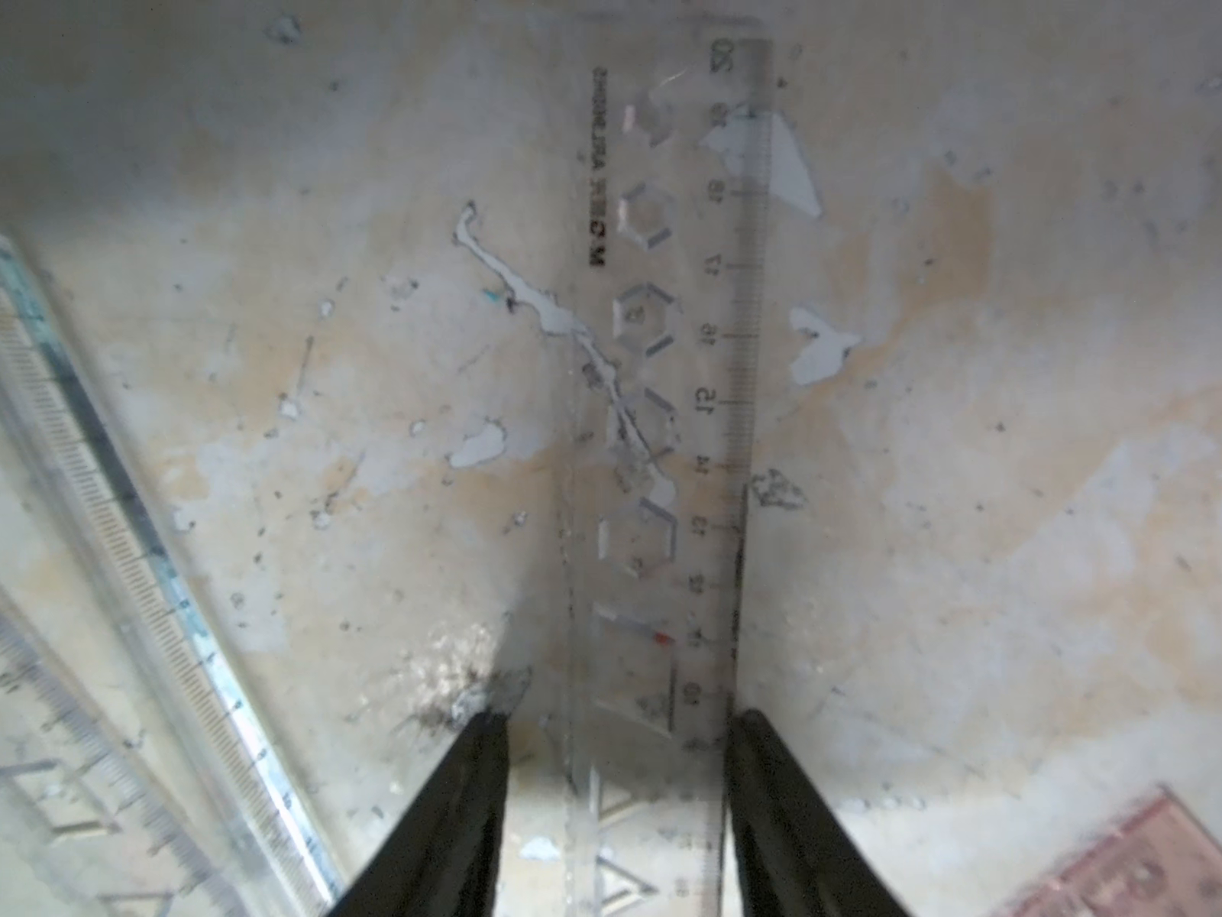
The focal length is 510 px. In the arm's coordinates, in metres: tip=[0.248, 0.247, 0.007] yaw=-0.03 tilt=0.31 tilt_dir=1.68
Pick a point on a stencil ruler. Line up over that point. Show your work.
Stencil ruler: pixel (675, 100)
Going straight down, the gripper lands at: (611, 731)
Offset right in the image ≈ 0.009 m
Offset up in the image ≈ 0.101 m
Image right, in the arm's axes = (cos(yaw), sin(yaw)) = (cos(-0.03), sin(-0.03)) = (1.000, -0.030)
Image up, in the arm's axes = (-sin(yaw), cos(yaw)) = (0.030, 1.000)
Move = offset right × image right + offset up × image up = 0.009 × (1.000, -0.030) + 0.101 × (0.030, 1.000) = (0.012, 0.101) m
Target = tip + move = (0.248, 0.247) + (0.012, 0.101) = (0.260, 0.348) m
Distance to move = √(0.012² + 0.101²) = 0.102 m
Lined up already (within 0.02 m)? 0.102 ≥ 0.02, so no
